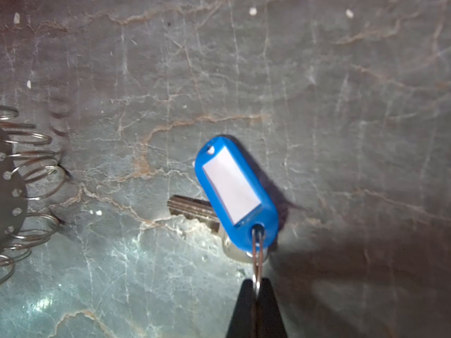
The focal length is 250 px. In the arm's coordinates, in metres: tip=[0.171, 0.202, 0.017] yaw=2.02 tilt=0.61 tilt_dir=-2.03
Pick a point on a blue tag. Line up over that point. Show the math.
Blue tag: pixel (233, 185)
Going straight down, the gripper lands at: (262, 284)
Offset right in the picture ≈ -0.011 m
Offset up in the picture ≈ 0.039 m
Picture right, in the arm's axes = (cos(yaw), sin(yaw)) = (cos(2.02), sin(2.02)) = (-0.434, 0.901)
Picture up, in the arm's axes = (-sin(yaw), cos(yaw)) = (-0.901, -0.434)
Move = offset right × picture right + offset up × picture up = -0.011 × (-0.434, 0.901) + 0.039 × (-0.901, -0.434) = (-0.030, -0.027) m
Target = tip + move = (0.171, 0.202) + (-0.030, -0.027) = (0.141, 0.175) m
Length of the move = √((-0.030)² + (-0.027)²) = 0.040 m
Lined up before the move (within 0.02 m)? 0.040 ≥ 0.02, so no
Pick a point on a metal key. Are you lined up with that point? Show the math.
Metal key: pixel (189, 210)
Going straight down, the gripper lands at: (262, 284)
Offset right in the picture ≈ -0.037 m
Offset up in the picture ≈ 0.025 m
Picture right, in the arm's axes = (cos(yaw), sin(yaw)) = (cos(2.02), sin(2.02)) = (-0.434, 0.901)
Picture up, in the arm's axes = (-sin(yaw), cos(yaw)) = (-0.901, -0.434)
Move = offset right × picture right + offset up × picture up = -0.037 × (-0.434, 0.901) + 0.025 × (-0.901, -0.434) = (-0.006, -0.044) m
Target = tip + move = (0.171, 0.202) + (-0.006, -0.044) = (0.165, 0.158) m
Length of the move = √((-0.006)² + (-0.044)²) = 0.044 m
Lined up (within 0.02 m)? 0.044 ≥ 0.02, so no
